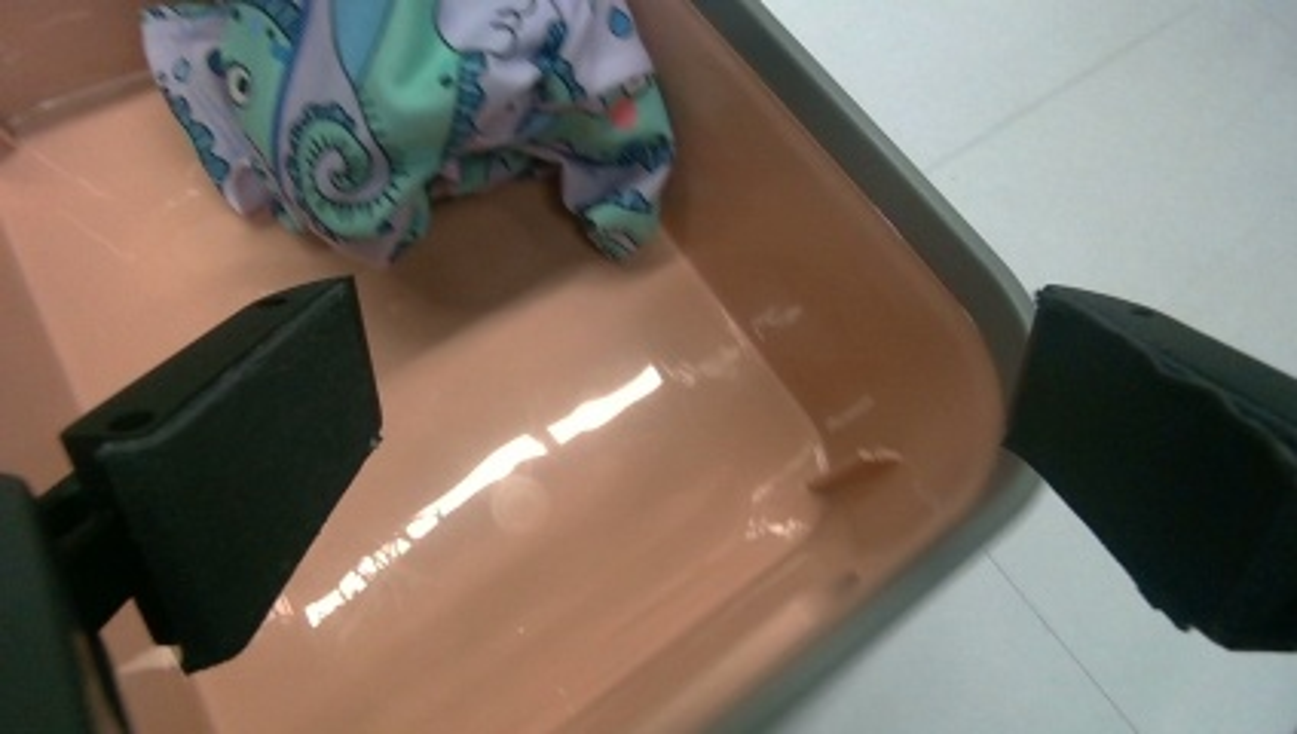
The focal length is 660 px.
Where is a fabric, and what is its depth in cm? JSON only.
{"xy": [362, 105], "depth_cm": 14.2}
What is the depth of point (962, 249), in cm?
12.9
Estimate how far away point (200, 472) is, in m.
0.06
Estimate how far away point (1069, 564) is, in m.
0.19
